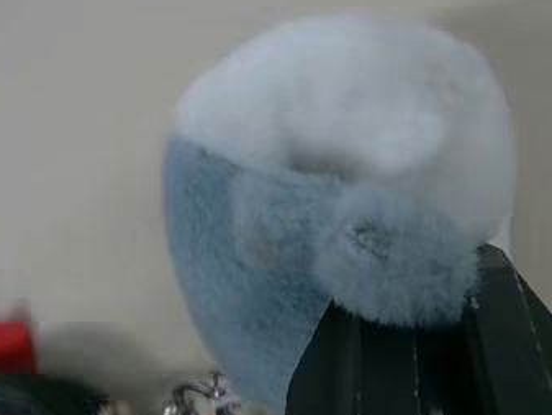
[INFO] the fluffy blue-and-white ball at (330, 166) distance to camera: 0.089 m
[INFO] the point at (133, 361) camera distance: 0.186 m
[INFO] the point at (456, 302) z-depth: 0.069 m
[INFO] distance from camera to the point at (379, 256): 0.070 m
[INFO] straight-line distance the fluffy blue-and-white ball at (330, 166) to the point at (480, 192): 0.026 m
[INFO] the point at (480, 192) distance from viewpoint: 0.098 m
[INFO] point-to-point distance the point at (379, 256)–the point at (456, 302): 0.010 m
